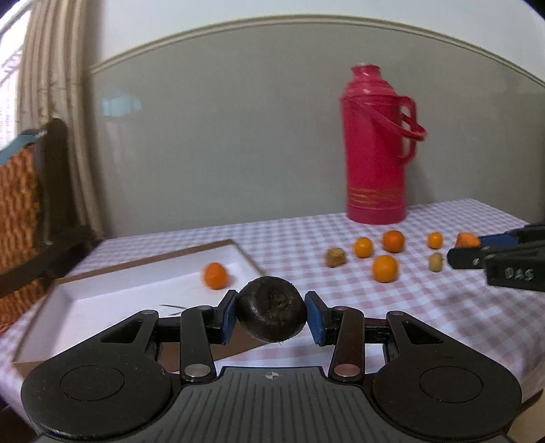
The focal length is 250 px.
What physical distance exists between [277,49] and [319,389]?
2.301 feet

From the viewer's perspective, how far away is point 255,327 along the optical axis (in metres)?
0.13

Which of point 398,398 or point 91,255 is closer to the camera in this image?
point 398,398

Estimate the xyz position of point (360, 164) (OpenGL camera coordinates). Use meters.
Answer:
(0.190, 0.154, -0.513)

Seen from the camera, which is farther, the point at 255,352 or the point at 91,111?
the point at 91,111

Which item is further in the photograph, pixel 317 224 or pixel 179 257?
pixel 317 224

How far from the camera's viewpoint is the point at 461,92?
21.34 inches

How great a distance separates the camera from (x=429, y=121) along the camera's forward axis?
1.913ft

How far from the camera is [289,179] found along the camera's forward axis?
0.65 m

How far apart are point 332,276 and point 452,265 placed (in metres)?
0.19

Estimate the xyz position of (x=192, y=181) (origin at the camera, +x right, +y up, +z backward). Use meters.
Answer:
(-0.211, 0.143, -0.644)

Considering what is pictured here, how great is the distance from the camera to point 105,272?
0.34m

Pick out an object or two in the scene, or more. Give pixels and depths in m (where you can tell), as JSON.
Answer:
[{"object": "dark round fruit", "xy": [271, 308], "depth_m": 0.132}, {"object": "bench", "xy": [392, 307]}, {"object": "white tray", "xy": [102, 296], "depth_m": 0.340}]

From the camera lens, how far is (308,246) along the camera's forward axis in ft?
1.54

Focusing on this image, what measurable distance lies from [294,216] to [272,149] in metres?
0.19

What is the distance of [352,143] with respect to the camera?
51.2cm

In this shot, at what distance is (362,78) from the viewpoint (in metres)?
0.46

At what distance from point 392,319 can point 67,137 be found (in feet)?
2.76
